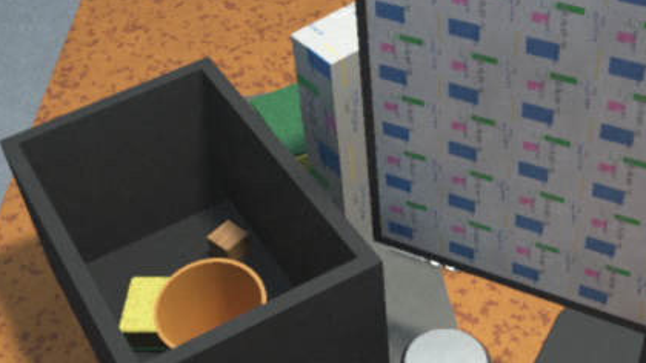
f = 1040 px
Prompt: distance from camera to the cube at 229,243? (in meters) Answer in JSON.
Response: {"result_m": 0.974}

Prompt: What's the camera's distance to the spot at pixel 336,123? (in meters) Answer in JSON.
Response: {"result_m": 0.912}

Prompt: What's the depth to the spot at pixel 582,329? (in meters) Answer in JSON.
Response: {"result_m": 0.895}

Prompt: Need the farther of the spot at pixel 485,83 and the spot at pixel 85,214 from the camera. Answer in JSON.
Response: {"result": "spot at pixel 85,214"}

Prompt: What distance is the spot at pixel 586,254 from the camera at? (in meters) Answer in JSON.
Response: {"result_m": 0.746}

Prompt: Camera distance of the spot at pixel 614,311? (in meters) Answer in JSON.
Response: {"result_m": 0.771}

